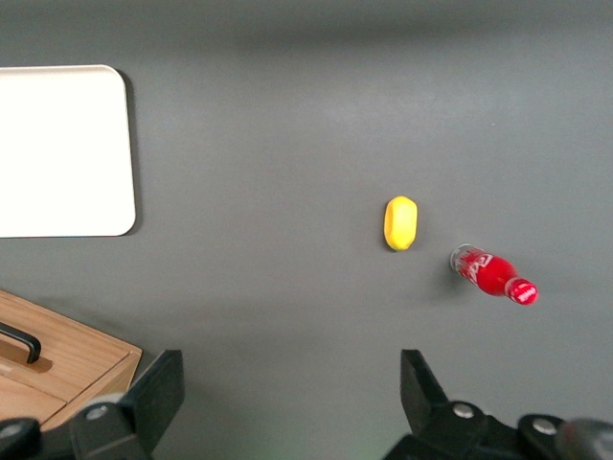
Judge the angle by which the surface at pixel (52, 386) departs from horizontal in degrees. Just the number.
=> 84
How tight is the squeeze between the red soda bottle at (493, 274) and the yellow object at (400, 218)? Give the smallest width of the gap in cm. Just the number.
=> 7
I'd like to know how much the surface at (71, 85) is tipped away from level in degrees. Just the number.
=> 0
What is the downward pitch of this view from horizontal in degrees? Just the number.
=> 83
